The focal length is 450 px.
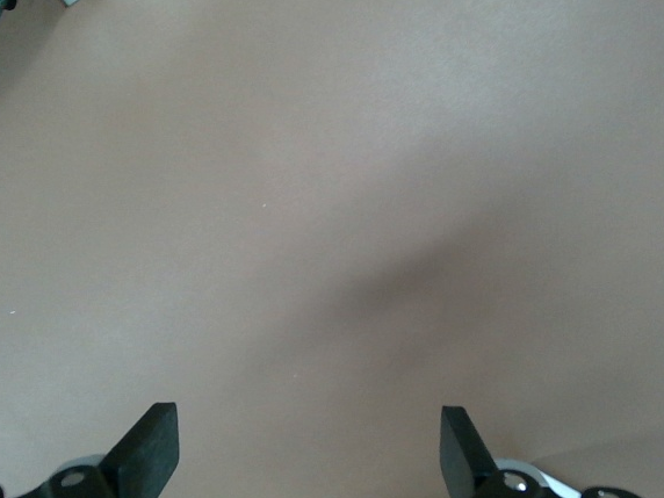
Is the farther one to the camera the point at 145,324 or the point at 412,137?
the point at 145,324

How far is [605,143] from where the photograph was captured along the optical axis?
32.3 cm

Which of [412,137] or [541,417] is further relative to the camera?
[541,417]

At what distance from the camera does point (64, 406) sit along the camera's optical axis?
1.665 feet

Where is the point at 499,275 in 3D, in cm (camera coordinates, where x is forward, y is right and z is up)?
(36.3, 13.7, -2.2)

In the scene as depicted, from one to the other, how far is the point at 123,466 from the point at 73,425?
488mm

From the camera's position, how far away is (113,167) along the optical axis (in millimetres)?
419

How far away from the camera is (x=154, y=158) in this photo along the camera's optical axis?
407 millimetres

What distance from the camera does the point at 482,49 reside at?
0.326m

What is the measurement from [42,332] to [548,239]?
0.513m

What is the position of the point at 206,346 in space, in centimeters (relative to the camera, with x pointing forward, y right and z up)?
(44.5, -12.4, -9.6)

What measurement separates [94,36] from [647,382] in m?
0.550

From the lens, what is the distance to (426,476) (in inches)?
16.72

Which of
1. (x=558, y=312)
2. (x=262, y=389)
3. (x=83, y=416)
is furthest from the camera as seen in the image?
(x=83, y=416)

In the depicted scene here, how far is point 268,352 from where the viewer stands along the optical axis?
43.1 centimetres

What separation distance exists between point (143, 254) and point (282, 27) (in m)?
0.243

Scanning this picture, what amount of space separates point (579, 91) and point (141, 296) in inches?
16.61

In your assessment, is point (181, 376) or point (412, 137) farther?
point (181, 376)

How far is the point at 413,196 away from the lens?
1.193ft

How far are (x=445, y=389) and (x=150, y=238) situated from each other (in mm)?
307

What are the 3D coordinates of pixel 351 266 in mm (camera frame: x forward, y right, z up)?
(391, 17, -15)

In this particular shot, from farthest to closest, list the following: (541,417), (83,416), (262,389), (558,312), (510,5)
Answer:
(83,416)
(262,389)
(541,417)
(558,312)
(510,5)

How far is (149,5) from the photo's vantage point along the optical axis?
14.71 inches
